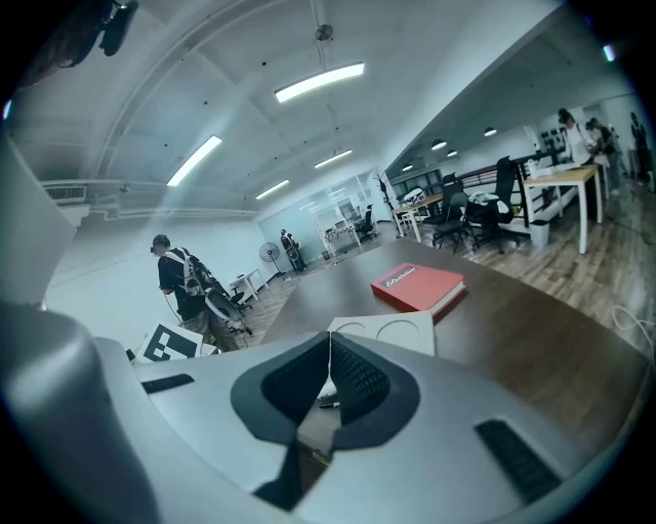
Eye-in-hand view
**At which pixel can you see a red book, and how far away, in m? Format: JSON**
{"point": [418, 287], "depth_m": 0.4}

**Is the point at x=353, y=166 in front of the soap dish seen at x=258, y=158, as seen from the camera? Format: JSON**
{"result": null}

